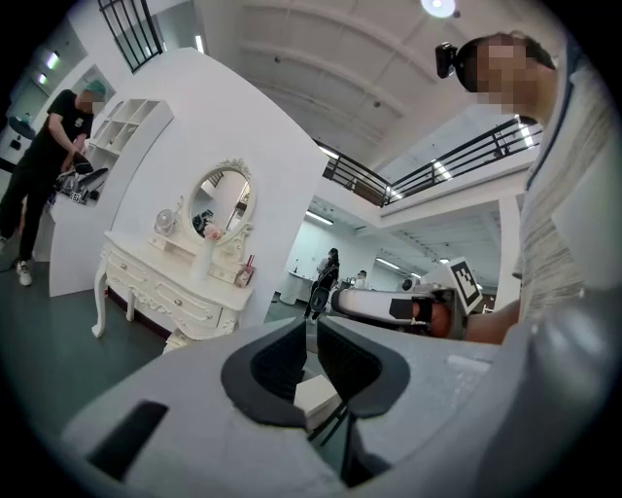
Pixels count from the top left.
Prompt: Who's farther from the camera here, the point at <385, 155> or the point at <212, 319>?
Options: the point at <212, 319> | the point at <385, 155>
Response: the point at <385, 155>

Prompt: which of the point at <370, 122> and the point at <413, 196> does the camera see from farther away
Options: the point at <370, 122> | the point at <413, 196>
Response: the point at <370, 122>

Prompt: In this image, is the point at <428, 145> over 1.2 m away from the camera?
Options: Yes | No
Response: Yes

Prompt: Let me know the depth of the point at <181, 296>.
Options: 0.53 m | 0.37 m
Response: 0.53 m

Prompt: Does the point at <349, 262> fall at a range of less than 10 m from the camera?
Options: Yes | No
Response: Yes

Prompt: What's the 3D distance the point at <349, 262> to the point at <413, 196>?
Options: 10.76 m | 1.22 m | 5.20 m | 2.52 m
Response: 2.52 m

